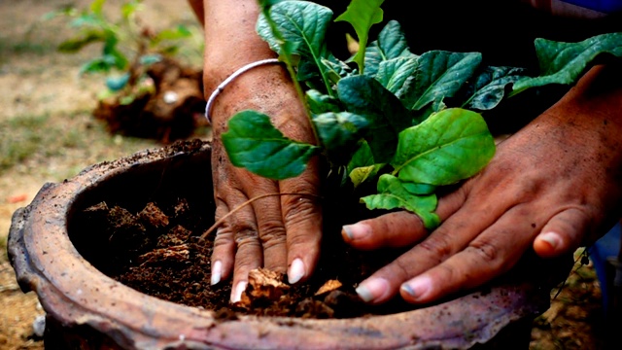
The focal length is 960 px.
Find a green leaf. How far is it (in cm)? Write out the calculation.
Location: (444, 148)
Edge pixels: (393, 165), (489, 132)
Apparent size = √((489 - 393)² + (165 - 132)²) = 102 px
Actual size ≈ 6.4 cm
Distance from the camera = focal length × actual size / apparent size = 960 × 6.4 / 102 = 60.2 cm
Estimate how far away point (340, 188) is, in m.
0.662
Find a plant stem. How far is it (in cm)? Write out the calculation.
Location: (247, 203)
Edge pixels: (199, 239), (320, 195)
Apparent size = √((320 - 199)² + (239 - 195)²) = 129 px
Actual size ≈ 8.5 cm
Distance from the camera = focal length × actual size / apparent size = 960 × 8.5 / 129 = 63.3 cm
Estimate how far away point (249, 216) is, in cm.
66.9
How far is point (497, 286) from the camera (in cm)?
57.1
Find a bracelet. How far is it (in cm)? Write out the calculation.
Location: (229, 81)
Edge pixels: (205, 106), (277, 58)
Apparent size = √((277 - 205)² + (106 - 58)²) = 87 px
Actual size ≈ 6.6 cm
Distance from the camera = focal length × actual size / apparent size = 960 × 6.6 / 87 = 72.8 cm
